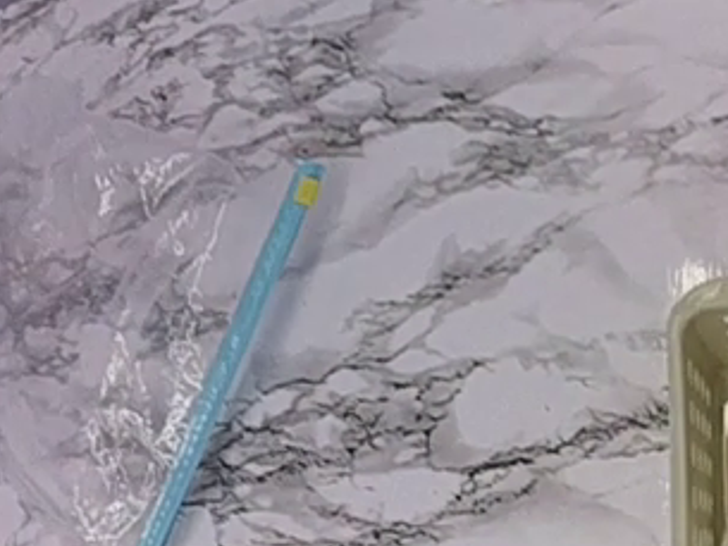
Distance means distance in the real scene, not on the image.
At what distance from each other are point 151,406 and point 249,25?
0.262 metres

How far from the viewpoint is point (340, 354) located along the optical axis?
423mm

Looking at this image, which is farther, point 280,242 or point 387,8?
point 387,8

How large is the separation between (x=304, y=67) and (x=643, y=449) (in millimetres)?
310

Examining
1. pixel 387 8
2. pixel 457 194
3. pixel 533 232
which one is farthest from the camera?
pixel 387 8

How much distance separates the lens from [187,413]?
45.6 cm

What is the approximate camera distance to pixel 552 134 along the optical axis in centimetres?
40.9

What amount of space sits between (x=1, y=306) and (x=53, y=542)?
0.604 feet

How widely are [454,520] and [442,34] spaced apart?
10.72 inches

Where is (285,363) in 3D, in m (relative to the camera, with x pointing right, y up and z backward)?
(-0.042, -0.048, -0.436)

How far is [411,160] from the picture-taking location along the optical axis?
444 mm

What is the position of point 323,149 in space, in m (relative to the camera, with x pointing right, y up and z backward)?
(-0.024, 0.072, -0.475)

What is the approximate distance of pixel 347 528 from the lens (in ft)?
1.272

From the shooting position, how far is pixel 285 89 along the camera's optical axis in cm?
50.7

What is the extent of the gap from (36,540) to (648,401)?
1.234 ft

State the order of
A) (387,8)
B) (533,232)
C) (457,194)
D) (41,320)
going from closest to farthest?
(533,232) → (457,194) → (387,8) → (41,320)

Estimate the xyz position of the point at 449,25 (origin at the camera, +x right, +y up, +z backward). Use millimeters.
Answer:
(49, 145, -464)

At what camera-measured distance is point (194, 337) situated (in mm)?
472

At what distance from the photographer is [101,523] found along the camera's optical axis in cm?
45.8

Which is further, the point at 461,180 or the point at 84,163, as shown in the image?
the point at 84,163

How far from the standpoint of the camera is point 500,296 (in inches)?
15.45

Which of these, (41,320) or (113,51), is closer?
(41,320)

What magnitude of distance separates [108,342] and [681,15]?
1.275 ft
